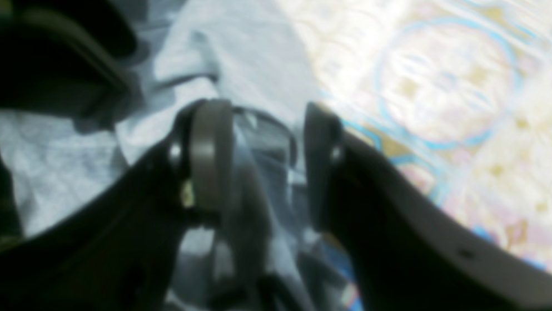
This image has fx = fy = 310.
A string stretched from the spot at 447,141 to the spot at 370,57 would measure 7.0 cm.
The spot at 337,9 and the spot at 391,84 are 6.0 cm apart.
From the lens, the spot at 447,141 is about 19.2 cm away.
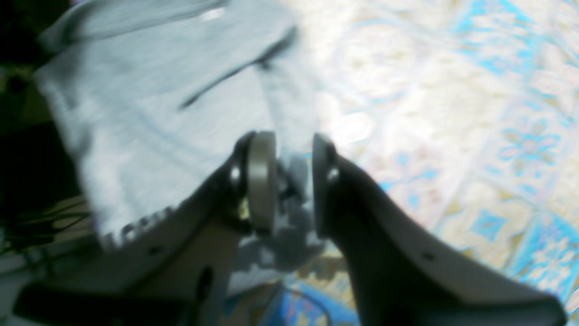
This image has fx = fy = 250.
A string stretched from the spot at 117,143 to the spot at 117,125 would measure 1.5 cm.
The spot at 254,16 and the spot at 507,169 are 28.0 cm apart.
From the lens, the spot at 507,169 is about 24.2 cm away.
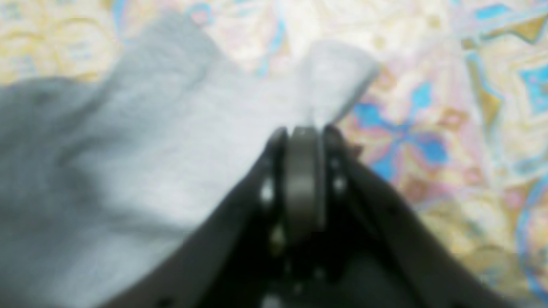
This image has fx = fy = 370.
A string stretched from the T-shirt at pixel 117,133 to the spot at 199,67 would measure 5.3 cm.
The spot at 436,292 and the spot at 463,26 are 18.9 cm apart.
From the lens, the T-shirt at pixel 117,133 is about 19.4 cm away.
